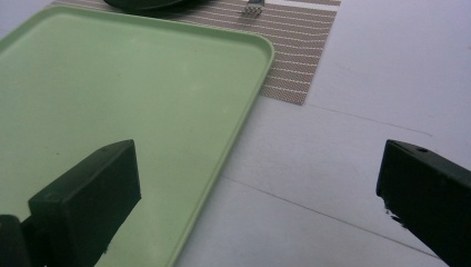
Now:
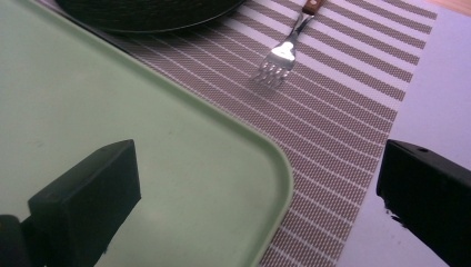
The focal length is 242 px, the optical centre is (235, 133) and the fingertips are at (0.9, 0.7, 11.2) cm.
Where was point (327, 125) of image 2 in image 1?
[291, 27]
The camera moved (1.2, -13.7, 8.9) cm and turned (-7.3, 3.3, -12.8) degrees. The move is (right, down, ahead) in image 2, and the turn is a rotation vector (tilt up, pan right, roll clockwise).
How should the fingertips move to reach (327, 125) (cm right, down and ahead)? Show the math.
Same point in image 1: (291, 27)
Lens distortion: small
Corrected for the turn = (291, 27) rotated by (7.3, -3.3, 12.8) degrees = (306, 5)
Parallax in y = 5 − 125 = -120 px
Pixels from centre = 5 − 133 = -128 px
Depth = (focal length × move down − pixels from centre × move ahead) ÷ parallax = (242 × (-13.7) − (-128) × 8.9) ÷ (-120) = (-3315.4 − (-1139.2)) ÷ (-120) = -2176.2 ÷ (-120) = 18.1 cm
Right of the camera = (x − centre x) × depth ÷ focal length = (327 − 235) × 18.1 ÷ 242 = 6.9 cm
Down from the camera = (y − centre y) × depth ÷ focal length = (125 − 133) × 18.1 ÷ 242 = -0.6 cm
From the fingertips = (right, down, depth) − fingertips = (6.9, -0.6, 18.1) − (0.9, 0.7, 11.2) = (6.0, -1.3, 6.9) cm
Between the fingers? no
